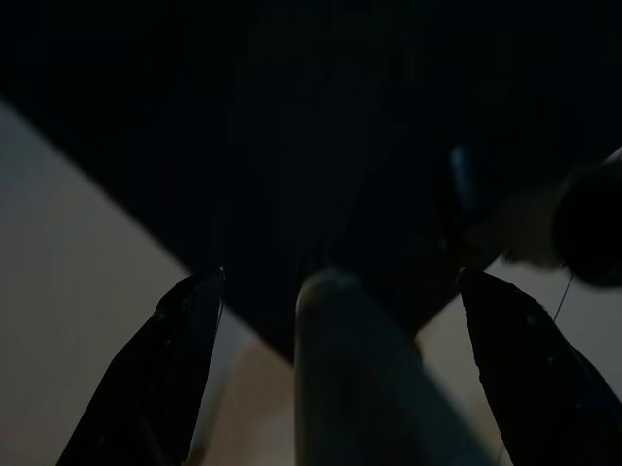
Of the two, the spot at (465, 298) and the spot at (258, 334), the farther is the spot at (258, 334).
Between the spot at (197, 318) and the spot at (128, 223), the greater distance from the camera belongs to the spot at (128, 223).
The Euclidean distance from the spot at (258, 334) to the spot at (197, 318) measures 24.3 in.
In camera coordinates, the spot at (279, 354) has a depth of 27.4 in.
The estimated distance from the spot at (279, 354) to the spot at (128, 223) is 13.8 in.
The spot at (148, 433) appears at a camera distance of 2.6 in.
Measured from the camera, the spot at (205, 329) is 3.8 in away.
